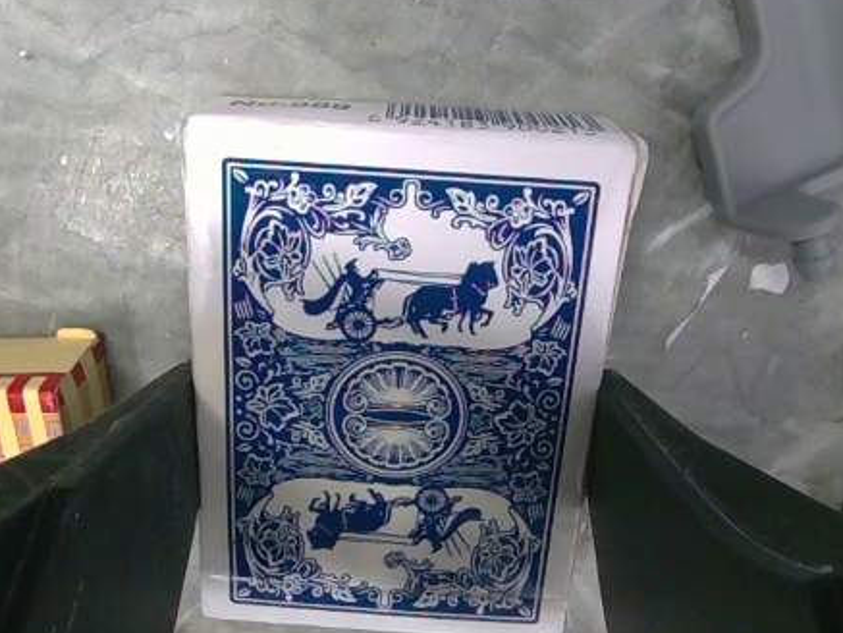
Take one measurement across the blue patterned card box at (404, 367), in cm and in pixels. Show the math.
Physical span: about 5.9 cm
Opposite edges: (193, 352), (599, 381)
Apparent span = sqrt((599 - 193)^2 + (381 - 352)^2) = 407 px
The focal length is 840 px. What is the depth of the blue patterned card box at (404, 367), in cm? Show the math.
Depth = focal length * physical span / apparent span = 840 * 5.9 / 407 = 12.2 cm
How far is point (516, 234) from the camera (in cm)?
11.2
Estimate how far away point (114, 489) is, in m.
0.100
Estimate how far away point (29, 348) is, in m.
0.143
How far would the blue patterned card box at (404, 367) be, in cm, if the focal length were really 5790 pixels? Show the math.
Depth = focal length * physical span / apparent span = 5790 * 5.9 / 407 = 83.9 cm
